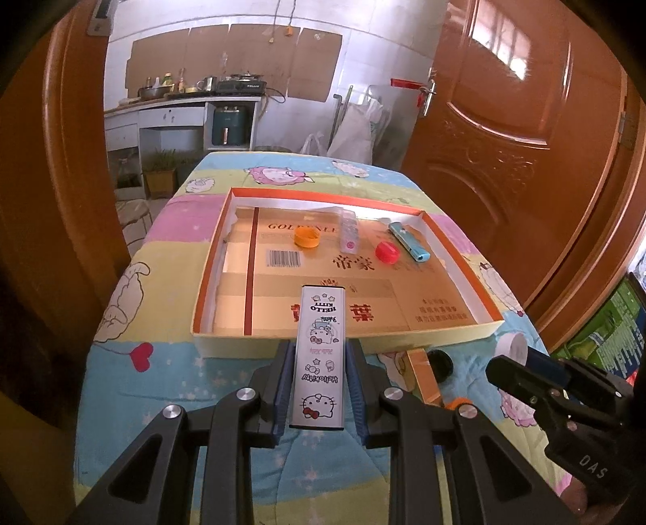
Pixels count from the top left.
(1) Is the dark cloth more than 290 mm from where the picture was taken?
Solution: Not in view
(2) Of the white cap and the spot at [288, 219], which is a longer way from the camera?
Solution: spot at [288, 219]
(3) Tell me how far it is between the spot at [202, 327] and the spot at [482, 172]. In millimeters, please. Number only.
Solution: 826
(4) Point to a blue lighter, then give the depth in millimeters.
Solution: [408, 241], 320 mm
